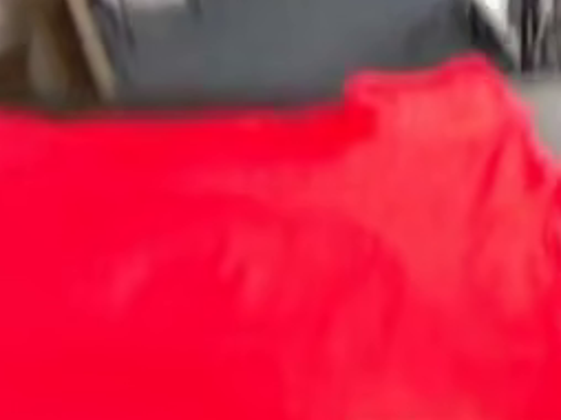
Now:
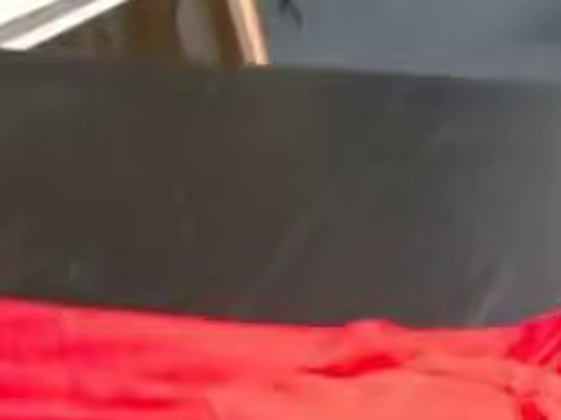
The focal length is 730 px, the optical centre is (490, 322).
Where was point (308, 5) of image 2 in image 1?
[134, 61]
